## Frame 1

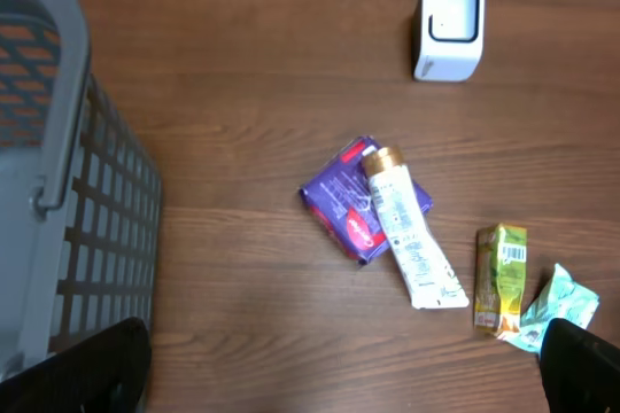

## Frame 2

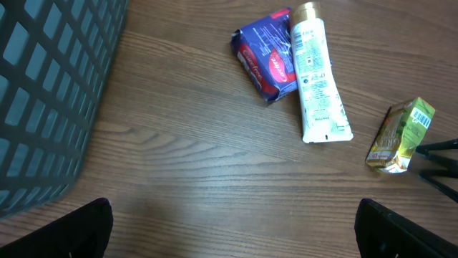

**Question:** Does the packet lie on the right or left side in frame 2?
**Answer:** right

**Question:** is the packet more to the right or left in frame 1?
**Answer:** right

